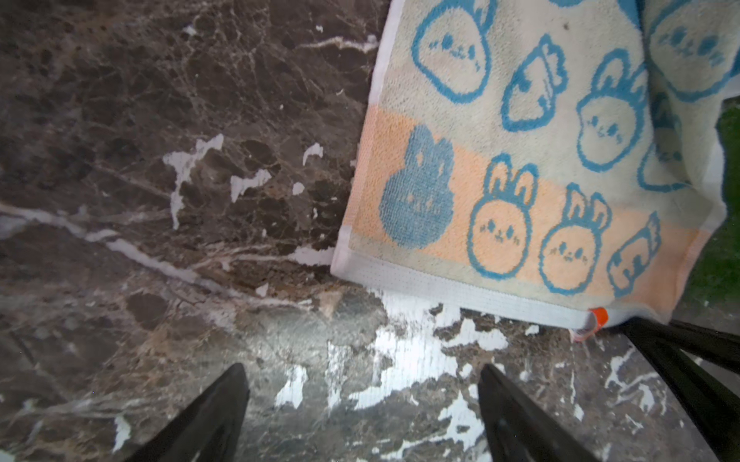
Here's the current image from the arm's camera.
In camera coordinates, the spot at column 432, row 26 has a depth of 138 mm.
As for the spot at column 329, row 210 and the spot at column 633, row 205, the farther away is the spot at column 633, row 205.
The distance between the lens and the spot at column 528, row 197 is 162 mm.
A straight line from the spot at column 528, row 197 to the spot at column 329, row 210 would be 124 mm long.
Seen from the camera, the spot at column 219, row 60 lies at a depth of 118 mm.
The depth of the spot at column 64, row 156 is 109 mm.
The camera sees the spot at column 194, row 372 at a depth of 129 mm.
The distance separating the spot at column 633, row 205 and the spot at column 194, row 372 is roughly 290 mm.
